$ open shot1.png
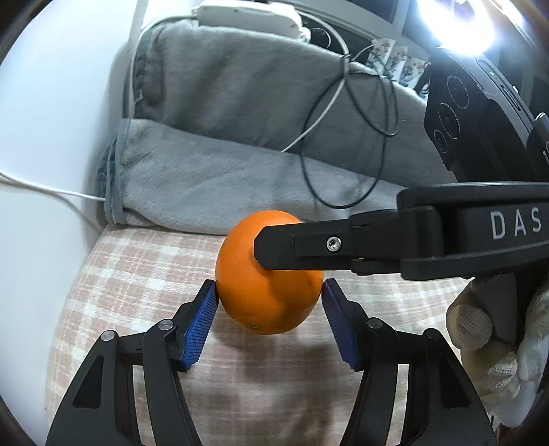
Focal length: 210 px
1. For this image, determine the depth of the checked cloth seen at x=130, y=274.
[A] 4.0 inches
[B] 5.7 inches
[B] 5.7 inches
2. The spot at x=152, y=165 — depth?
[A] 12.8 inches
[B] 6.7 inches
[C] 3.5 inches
[B] 6.7 inches
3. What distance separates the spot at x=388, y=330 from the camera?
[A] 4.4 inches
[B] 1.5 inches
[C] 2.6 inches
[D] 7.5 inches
[C] 2.6 inches
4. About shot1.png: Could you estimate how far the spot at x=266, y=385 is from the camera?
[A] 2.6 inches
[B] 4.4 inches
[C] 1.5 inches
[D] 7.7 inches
[B] 4.4 inches
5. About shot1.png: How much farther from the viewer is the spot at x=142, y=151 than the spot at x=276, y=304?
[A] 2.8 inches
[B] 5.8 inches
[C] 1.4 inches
[A] 2.8 inches
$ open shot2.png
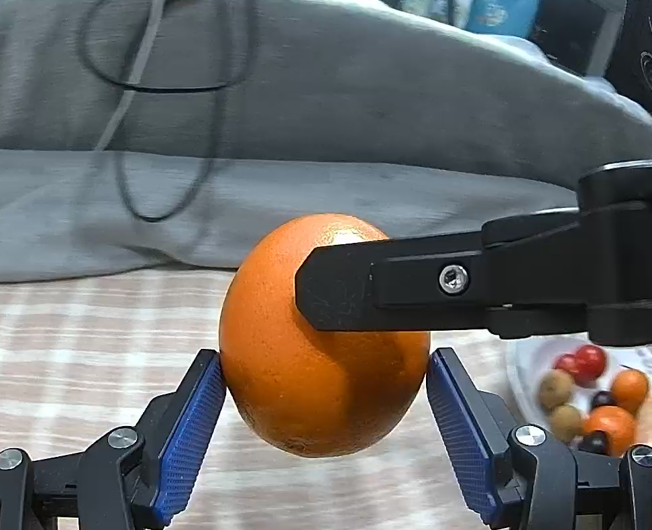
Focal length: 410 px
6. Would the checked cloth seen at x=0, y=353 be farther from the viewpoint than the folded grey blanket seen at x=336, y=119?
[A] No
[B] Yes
[A] No
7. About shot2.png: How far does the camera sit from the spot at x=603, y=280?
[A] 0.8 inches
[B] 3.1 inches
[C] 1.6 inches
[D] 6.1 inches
[C] 1.6 inches
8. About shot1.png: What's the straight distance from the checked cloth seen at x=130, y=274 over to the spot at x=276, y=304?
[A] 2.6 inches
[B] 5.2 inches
[B] 5.2 inches
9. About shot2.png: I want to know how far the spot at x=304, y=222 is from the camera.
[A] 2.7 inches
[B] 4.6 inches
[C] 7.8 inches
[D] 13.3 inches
[B] 4.6 inches
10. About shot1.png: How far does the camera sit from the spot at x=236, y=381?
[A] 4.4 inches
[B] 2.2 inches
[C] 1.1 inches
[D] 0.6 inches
[A] 4.4 inches
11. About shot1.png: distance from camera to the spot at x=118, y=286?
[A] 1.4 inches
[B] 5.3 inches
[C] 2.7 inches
[B] 5.3 inches
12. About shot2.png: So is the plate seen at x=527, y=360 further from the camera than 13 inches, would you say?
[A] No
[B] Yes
[A] No
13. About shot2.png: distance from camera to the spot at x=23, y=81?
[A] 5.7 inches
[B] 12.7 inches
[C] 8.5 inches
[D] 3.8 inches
[C] 8.5 inches
